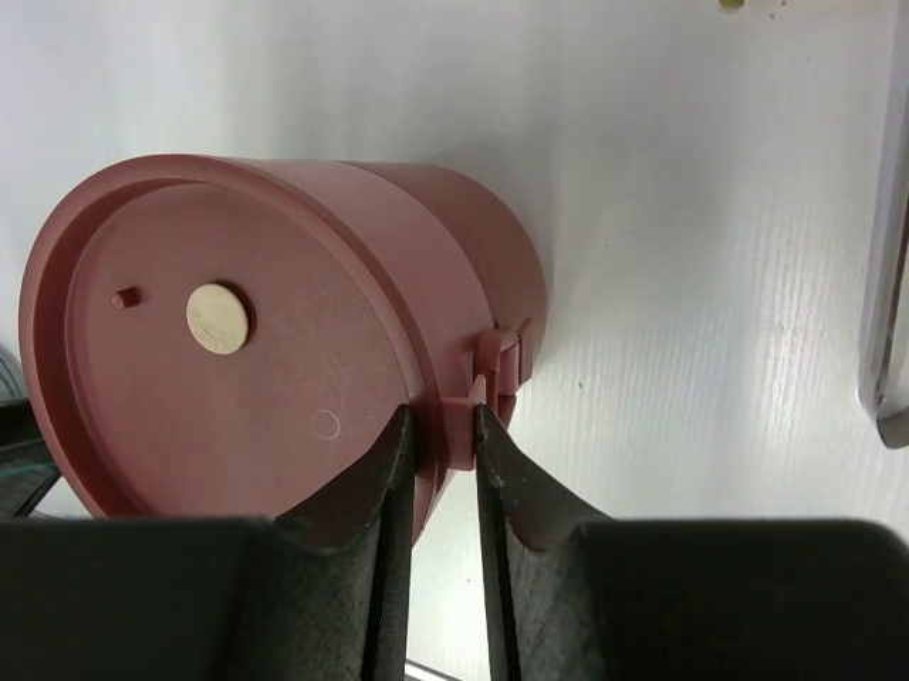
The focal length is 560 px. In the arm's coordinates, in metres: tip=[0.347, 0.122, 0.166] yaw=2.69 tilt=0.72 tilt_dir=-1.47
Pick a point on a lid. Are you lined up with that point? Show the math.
Lid: pixel (216, 362)
Spot straight below the gripper: (573, 307)
Error right in the image ≈ -0.076 m
Error up in the image ≈ 0.009 m, after correcting for the viewing angle (in raw pixels, the point is below the landing spot)
Image right, in the arm's axes = (cos(yaw), sin(yaw)) = (cos(2.69), sin(2.69)) = (-0.900, 0.436)
Image up, in the arm's axes = (-sin(yaw), cos(yaw)) = (-0.436, -0.900)
Move = error right × image right + error up × image up = -0.076 × (-0.900, 0.436) + 0.009 × (-0.436, -0.900) = (0.064, -0.041) m
Target = tip + move = (0.347, 0.122) + (0.064, -0.041) = (0.411, 0.081) m
Distance to move = √(0.064² + (-0.041)²) = 0.076 m
Lined up (within 0.02 m)? 0.076 ≥ 0.02, so no
